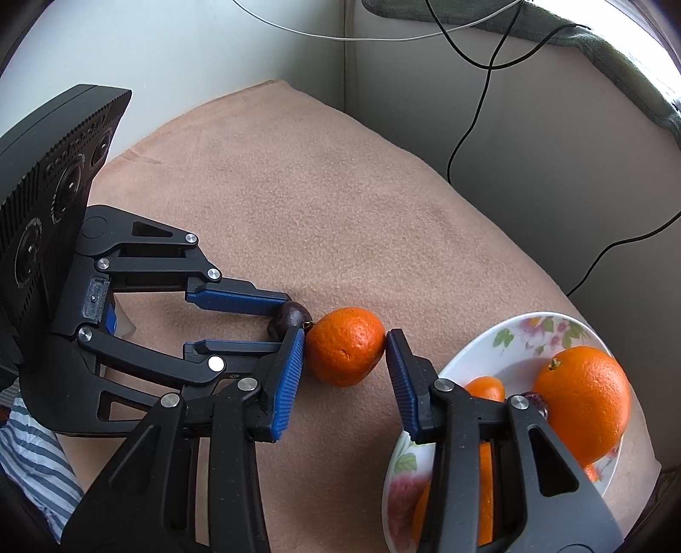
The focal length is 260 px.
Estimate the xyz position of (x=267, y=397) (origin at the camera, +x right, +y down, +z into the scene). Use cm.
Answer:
(-2.3, 4.1, 7.3)

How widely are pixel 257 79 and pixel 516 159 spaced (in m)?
0.378

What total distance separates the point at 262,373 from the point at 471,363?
96 millimetres

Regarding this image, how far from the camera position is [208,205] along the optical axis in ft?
0.642

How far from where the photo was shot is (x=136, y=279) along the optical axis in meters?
0.102

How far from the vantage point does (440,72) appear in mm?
250

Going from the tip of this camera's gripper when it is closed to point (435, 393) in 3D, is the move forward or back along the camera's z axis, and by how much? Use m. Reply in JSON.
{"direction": "back", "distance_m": 0.056}

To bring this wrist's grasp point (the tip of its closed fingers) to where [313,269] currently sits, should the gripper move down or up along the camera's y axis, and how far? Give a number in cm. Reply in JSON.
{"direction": "up", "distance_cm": 3.6}

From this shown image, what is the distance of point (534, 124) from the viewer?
0.197 m

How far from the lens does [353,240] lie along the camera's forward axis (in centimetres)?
17.7

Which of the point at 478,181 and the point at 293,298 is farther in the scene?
the point at 478,181

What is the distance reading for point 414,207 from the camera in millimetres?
190

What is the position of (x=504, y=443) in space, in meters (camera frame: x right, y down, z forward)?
(0.049, 0.053, 0.055)

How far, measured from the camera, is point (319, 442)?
11.8cm

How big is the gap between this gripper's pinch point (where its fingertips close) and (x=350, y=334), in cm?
2.1

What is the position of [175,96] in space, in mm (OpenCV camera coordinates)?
(-225, -232, 242)

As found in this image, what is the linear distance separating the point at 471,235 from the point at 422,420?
15.2 cm

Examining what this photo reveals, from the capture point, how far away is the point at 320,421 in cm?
12.4

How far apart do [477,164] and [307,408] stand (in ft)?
1.112

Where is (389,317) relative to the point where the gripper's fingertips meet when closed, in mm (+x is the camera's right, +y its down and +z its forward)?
(27, -8, 22)

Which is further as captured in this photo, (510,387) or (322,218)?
(322,218)

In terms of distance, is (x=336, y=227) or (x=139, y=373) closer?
(x=139, y=373)

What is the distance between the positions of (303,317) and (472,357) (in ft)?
0.294

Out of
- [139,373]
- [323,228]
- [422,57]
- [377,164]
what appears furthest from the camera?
[422,57]

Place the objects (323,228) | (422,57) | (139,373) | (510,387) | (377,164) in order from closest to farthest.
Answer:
(139,373) → (510,387) → (323,228) → (377,164) → (422,57)

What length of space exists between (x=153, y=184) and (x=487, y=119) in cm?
38.7

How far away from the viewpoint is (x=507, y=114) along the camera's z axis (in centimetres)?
21.7
